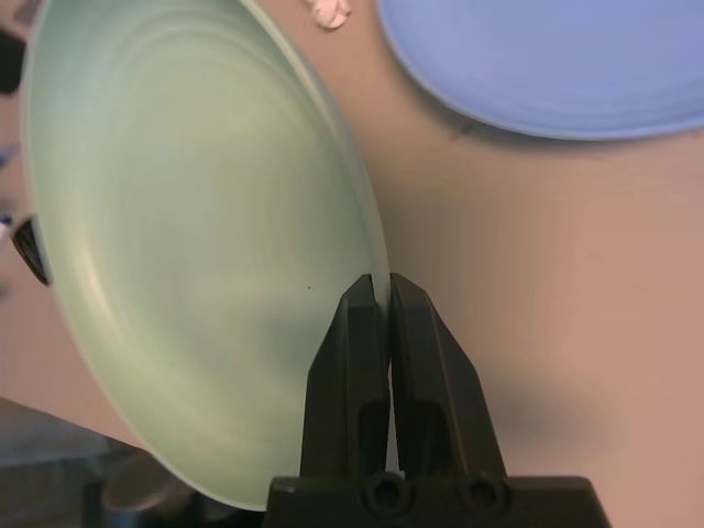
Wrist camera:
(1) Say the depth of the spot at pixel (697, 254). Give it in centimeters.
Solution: 14.5 cm
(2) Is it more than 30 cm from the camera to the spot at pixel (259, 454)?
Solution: no
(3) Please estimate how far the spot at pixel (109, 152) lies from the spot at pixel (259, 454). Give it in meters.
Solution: 0.139 m
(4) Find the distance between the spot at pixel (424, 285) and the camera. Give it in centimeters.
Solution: 19.6 cm
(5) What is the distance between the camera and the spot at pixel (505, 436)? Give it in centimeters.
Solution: 17.0 cm
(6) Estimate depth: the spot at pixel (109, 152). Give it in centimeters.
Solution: 18.2 cm
